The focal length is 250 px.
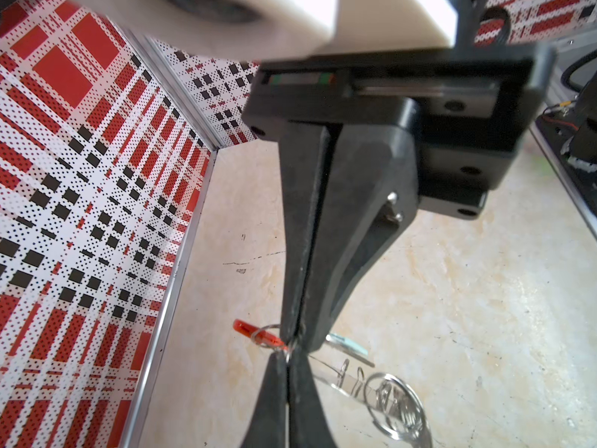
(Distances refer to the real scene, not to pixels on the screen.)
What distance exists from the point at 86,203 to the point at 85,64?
0.246 metres

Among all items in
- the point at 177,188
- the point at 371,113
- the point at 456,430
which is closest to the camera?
the point at 371,113

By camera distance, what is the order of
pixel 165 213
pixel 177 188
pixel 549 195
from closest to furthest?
pixel 549 195 → pixel 165 213 → pixel 177 188

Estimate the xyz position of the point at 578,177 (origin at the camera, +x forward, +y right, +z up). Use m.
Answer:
(0.398, 0.421, 0.065)

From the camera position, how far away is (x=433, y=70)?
77mm

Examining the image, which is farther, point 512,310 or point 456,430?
point 512,310

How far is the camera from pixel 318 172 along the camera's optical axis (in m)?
0.088

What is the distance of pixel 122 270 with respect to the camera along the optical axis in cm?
50.1

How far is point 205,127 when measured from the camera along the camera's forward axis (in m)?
0.748

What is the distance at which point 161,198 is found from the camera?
61.1 cm

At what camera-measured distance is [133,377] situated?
1.639 feet

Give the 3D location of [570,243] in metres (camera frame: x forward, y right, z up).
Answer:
(0.368, 0.377, -0.026)

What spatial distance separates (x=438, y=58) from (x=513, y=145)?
0.115ft

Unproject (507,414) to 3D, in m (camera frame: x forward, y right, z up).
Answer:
(0.306, 0.243, -0.207)

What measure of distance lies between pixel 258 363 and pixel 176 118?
0.605 m

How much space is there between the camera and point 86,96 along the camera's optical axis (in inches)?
17.83

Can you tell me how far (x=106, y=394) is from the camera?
1.478 feet

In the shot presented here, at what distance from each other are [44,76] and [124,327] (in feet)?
1.427

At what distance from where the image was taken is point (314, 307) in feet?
0.300

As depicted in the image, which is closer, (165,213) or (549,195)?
(549,195)

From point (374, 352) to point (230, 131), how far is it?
68.1 centimetres

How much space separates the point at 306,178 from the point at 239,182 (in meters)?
0.590

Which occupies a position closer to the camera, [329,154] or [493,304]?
[329,154]
